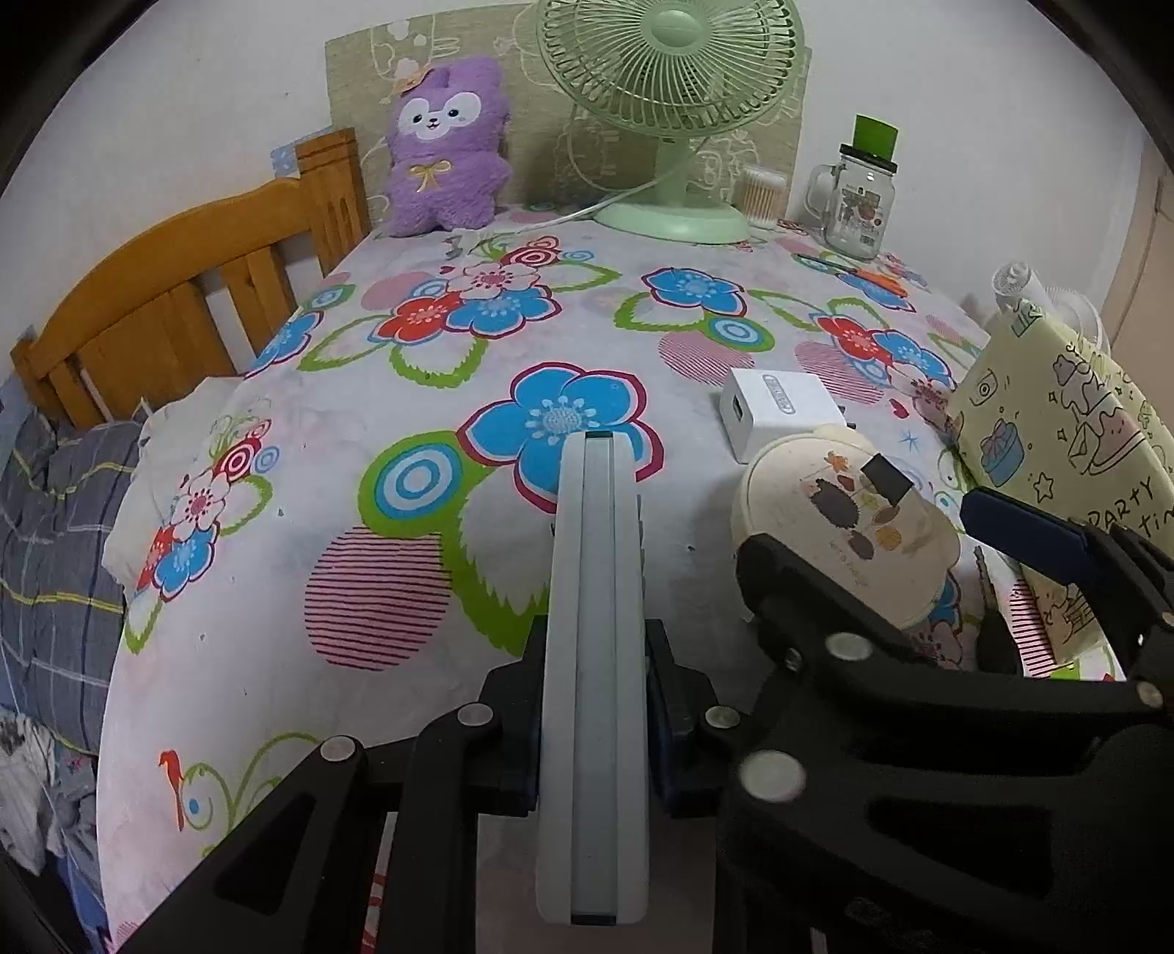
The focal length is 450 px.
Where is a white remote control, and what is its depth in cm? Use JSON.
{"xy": [593, 661], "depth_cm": 8.3}
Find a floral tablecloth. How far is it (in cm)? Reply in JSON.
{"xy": [412, 456], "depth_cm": 18.1}
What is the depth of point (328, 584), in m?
0.141
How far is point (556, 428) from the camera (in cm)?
19.2
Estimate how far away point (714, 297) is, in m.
0.287
